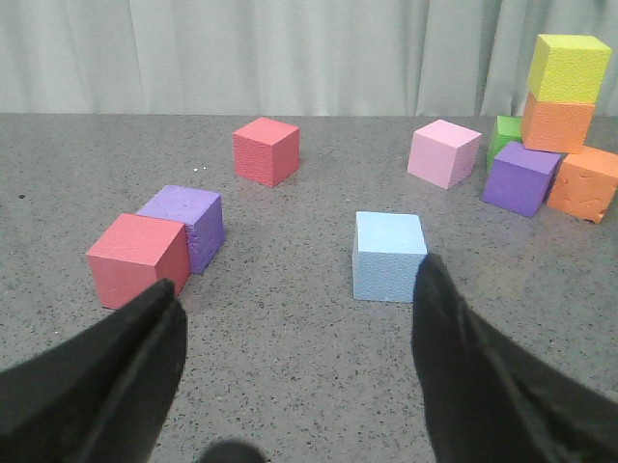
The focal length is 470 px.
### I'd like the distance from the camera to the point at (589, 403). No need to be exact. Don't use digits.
seven centimetres

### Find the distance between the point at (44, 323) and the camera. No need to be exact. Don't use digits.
forty-one centimetres

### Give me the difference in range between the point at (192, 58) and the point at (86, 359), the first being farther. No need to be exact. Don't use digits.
sixty-six centimetres

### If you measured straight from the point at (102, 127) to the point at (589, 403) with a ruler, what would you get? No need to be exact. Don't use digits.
seventy-seven centimetres

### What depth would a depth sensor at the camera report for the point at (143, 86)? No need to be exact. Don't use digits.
seventy-six centimetres

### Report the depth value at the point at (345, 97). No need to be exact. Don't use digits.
seventy-eight centimetres

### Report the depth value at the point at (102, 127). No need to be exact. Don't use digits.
seventy-four centimetres

